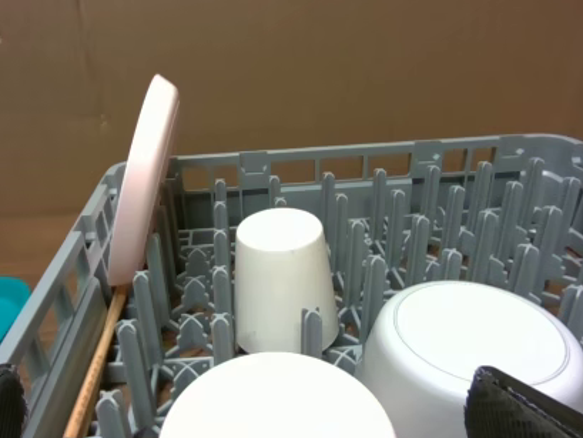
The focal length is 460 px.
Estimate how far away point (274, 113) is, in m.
0.579
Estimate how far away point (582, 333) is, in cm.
31.5
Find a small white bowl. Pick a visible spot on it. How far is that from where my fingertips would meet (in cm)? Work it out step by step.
Where the fingertips would meet: at (242, 390), depth ≈ 9.5 cm
Small white bowl: at (274, 417), depth ≈ 19.1 cm
Forward = object depth - fingertip depth = 19.1 - 9.5 = 9.6 cm
Right of the fingertips ≈ 1.3 cm
Down from the fingertips ≈ 4.7 cm
Total distance = sqrt(forward^2 + right^2 + down^2) = sqrt(9.6^2 + 1.3^2 + 4.7^2) = 10.8 cm
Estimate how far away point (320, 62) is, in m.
0.554
